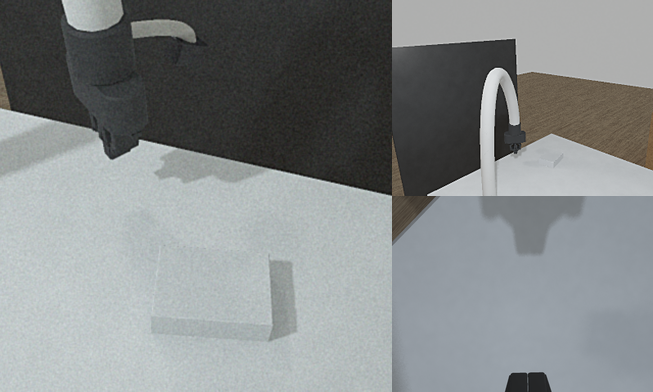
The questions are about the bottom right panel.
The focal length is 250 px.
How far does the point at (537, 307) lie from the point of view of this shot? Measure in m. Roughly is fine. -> 0.15 meters
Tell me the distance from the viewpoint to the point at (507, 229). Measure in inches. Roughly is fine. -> 5 inches
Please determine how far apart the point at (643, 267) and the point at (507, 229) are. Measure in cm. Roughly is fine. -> 8 centimeters
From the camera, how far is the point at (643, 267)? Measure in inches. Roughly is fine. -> 6 inches
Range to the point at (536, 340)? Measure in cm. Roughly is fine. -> 16 centimeters
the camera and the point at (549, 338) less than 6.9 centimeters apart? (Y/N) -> N
